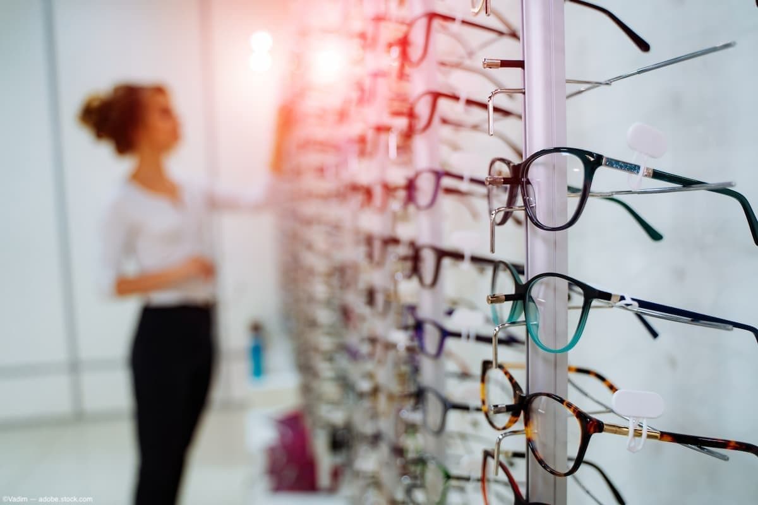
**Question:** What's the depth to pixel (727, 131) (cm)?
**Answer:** 35.6

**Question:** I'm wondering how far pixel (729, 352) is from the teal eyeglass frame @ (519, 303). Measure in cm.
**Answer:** 12.3

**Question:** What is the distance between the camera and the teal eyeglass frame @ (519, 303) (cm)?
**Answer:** 35.4

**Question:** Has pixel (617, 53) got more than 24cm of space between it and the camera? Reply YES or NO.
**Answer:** YES.

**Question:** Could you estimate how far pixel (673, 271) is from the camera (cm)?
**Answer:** 39.1

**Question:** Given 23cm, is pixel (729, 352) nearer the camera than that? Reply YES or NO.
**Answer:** NO.

